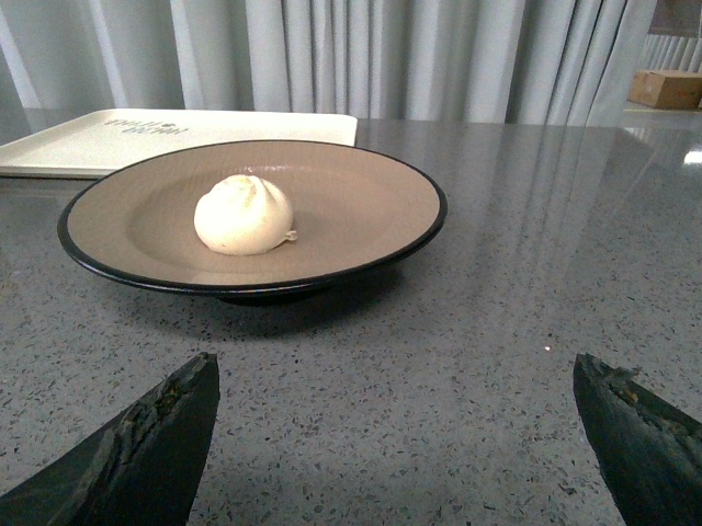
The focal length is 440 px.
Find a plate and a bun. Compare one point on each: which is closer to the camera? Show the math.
Plate: at (362, 202), depth ~ 30.8 cm
Bun: at (244, 216), depth ~ 23.5 cm
Depths: 23.5 < 30.8
Closer: bun
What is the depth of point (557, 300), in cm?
25.8
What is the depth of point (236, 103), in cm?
71.3
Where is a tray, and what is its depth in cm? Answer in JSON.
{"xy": [67, 147], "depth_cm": 52.1}
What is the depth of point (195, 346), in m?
0.216
